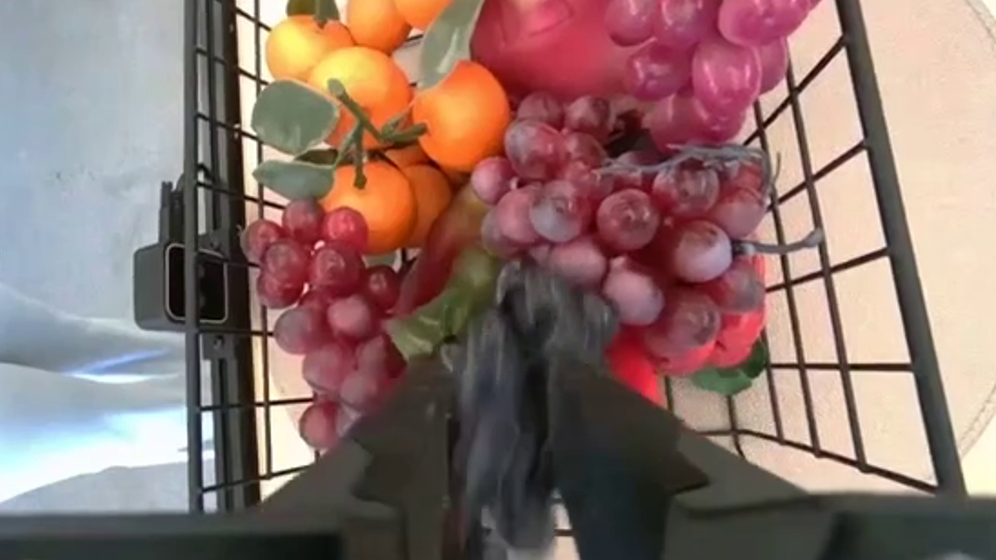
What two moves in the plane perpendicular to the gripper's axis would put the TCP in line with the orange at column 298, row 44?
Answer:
left 0.069 m, up 0.062 m
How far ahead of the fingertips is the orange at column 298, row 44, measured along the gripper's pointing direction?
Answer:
0.174 m
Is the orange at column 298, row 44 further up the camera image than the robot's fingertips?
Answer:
yes
